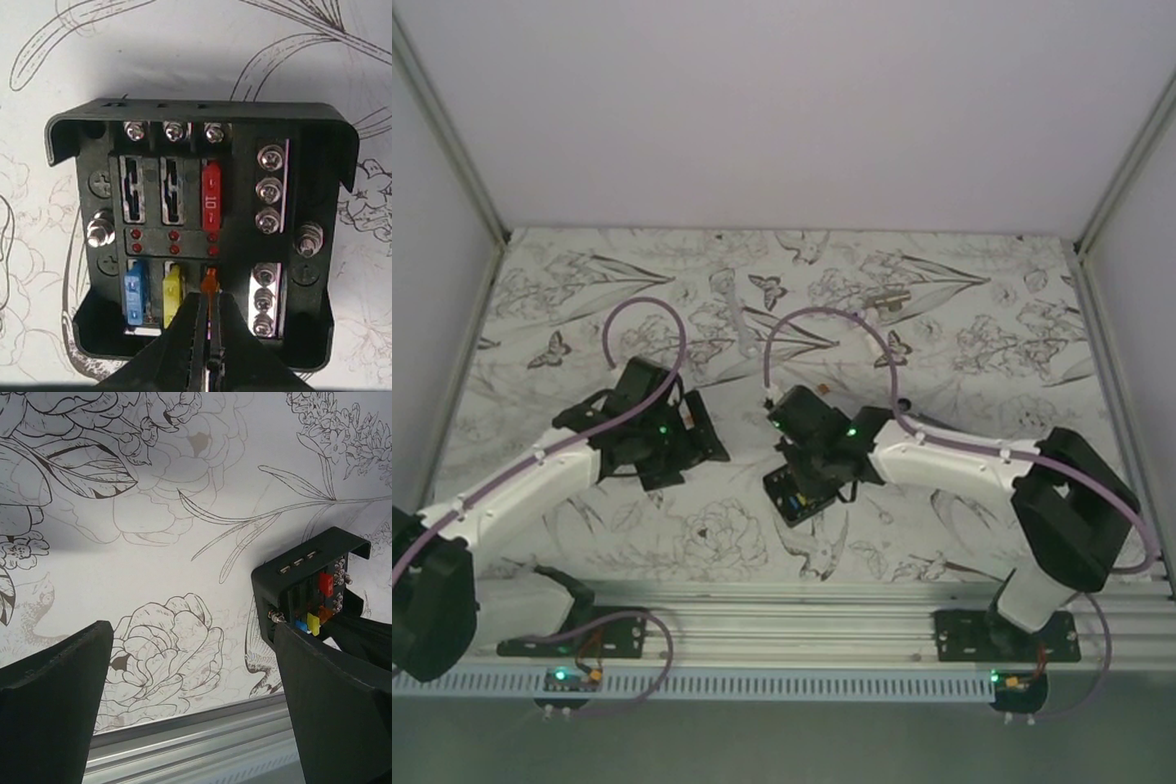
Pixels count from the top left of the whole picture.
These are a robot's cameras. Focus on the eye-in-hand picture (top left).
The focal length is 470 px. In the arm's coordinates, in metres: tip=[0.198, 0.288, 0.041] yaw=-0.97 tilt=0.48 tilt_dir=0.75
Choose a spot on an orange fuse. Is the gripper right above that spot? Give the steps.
Orange fuse: pixel (210, 276)
Spot straight below the gripper: (199, 288)
Offset right in the picture ≈ 0.004 m
Offset up in the picture ≈ 0.006 m
Picture right, in the arm's axes = (cos(yaw), sin(yaw)) = (cos(-0.97), sin(-0.97)) = (0.565, -0.825)
Picture up, in the arm's axes = (-sin(yaw), cos(yaw)) = (0.825, 0.565)
Move = offset right · picture right + offset up · picture up = 0.004 · (0.565, -0.825) + 0.006 · (0.825, 0.565) = (0.007, 0.000) m
New position = tip + move = (0.198, 0.288) + (0.007, 0.000) = (0.205, 0.288) m
Distance to move = √(0.007² + 0.000²) = 0.007 m
Lined up (within 0.02 m)? 0.007 < 0.02, so yes
